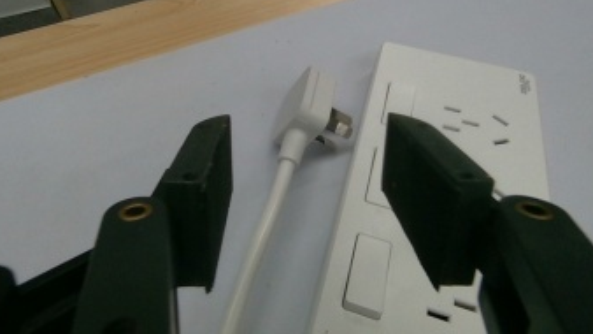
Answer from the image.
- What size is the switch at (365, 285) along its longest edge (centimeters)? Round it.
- About 3 cm
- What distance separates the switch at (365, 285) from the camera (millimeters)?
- About 140 mm
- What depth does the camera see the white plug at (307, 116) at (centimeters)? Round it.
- About 18 cm
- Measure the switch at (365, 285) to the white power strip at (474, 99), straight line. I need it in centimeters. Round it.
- About 12 cm
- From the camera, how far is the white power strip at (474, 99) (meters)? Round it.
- About 0.20 m
